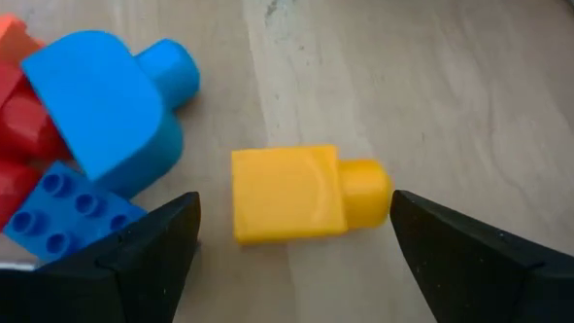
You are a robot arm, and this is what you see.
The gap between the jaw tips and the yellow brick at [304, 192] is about 6 millimeters.
